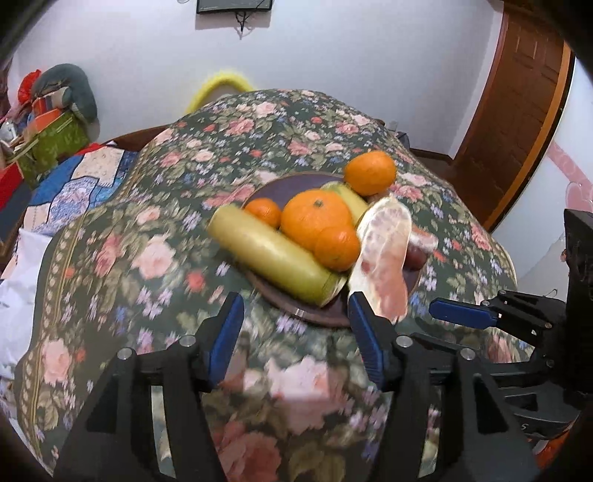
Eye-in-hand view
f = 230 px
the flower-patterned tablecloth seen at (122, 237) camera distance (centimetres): 19.1
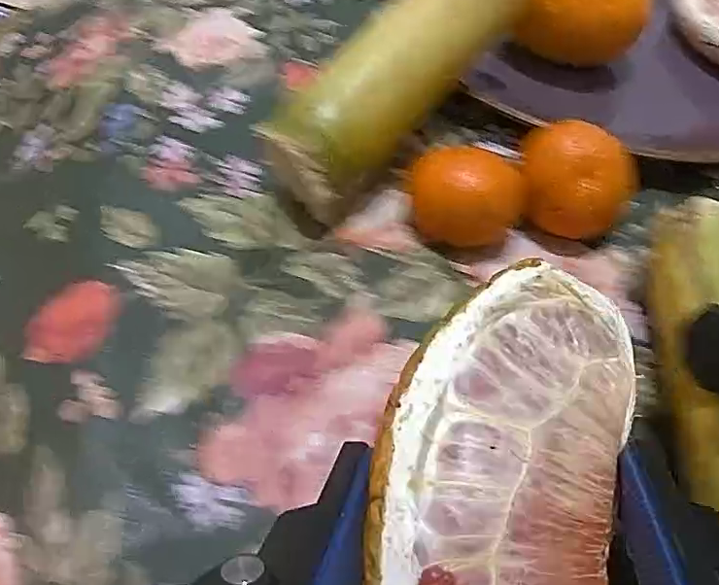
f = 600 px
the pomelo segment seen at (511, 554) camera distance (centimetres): 9.4
